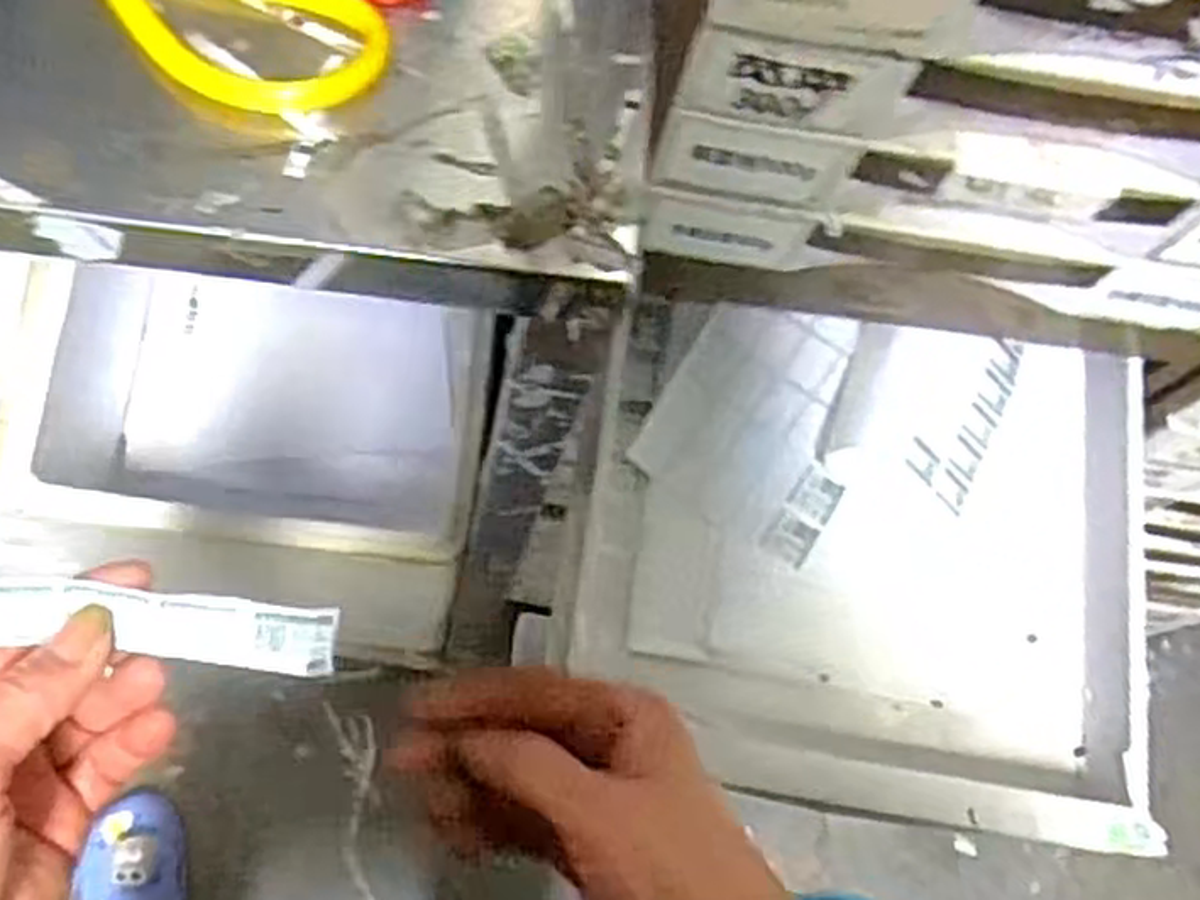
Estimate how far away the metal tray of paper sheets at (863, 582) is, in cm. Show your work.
Edge pixels: (558, 612), (1145, 612)
Actual size ≈ 28.8 cm
Size in the image = 1145 - 558 = 587 px
Focal length ≈ 1150 px
Depth = focal length × actual size / size in the image = 1150 × 28.8 / 587 = 56.4 cm
